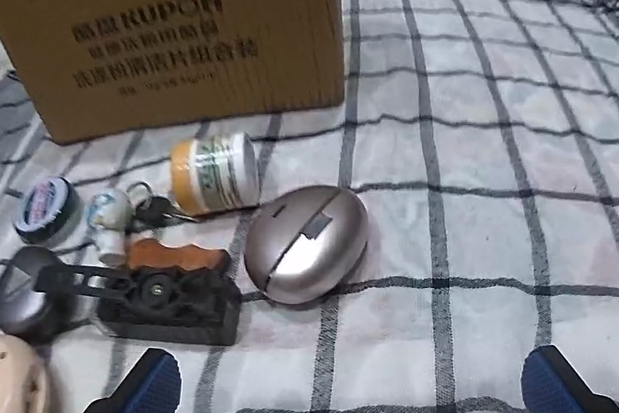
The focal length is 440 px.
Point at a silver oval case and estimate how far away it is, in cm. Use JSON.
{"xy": [306, 245], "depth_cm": 18.0}
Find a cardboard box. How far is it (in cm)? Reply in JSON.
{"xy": [179, 23], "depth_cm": 21.7}
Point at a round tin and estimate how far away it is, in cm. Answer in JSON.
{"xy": [50, 206], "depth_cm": 22.3}
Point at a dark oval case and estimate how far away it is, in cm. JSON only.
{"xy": [23, 300], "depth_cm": 17.3}
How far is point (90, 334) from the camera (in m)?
0.188
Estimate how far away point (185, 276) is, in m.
0.175
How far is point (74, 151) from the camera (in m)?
0.280
